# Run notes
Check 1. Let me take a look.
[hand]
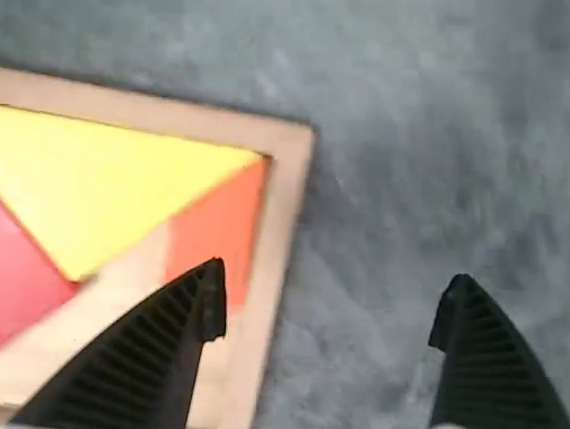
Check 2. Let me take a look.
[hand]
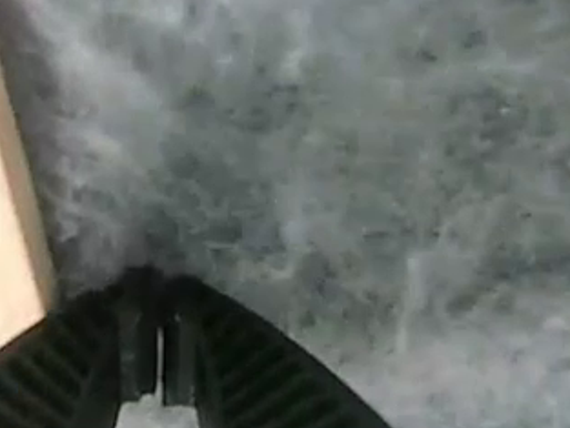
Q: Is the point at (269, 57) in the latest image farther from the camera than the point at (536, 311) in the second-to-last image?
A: No
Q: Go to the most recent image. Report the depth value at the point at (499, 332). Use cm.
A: 12.7 cm
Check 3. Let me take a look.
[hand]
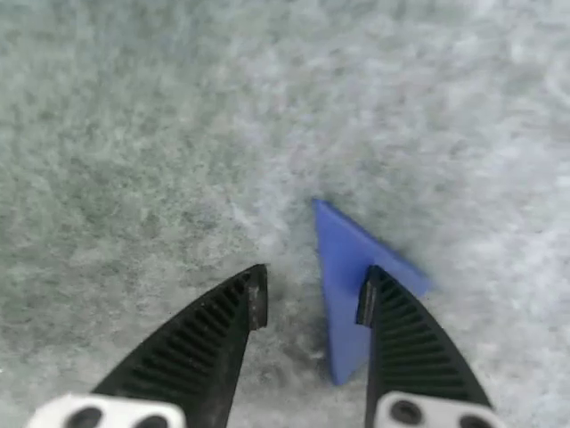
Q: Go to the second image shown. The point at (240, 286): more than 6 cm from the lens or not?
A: Yes
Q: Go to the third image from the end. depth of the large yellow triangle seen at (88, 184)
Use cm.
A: 15.5 cm
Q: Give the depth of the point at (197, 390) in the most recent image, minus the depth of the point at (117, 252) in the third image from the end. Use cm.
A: -7.9 cm
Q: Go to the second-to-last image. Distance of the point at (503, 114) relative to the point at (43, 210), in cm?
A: 6.3 cm
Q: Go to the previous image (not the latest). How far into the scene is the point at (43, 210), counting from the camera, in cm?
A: 11.3 cm
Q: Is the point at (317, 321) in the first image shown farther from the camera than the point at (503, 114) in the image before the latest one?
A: Yes
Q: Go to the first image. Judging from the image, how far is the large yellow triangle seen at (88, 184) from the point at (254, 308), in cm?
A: 6.6 cm
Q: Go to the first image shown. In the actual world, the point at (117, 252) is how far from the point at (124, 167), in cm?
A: 2.8 cm
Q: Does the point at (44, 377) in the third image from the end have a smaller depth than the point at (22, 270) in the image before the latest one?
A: No
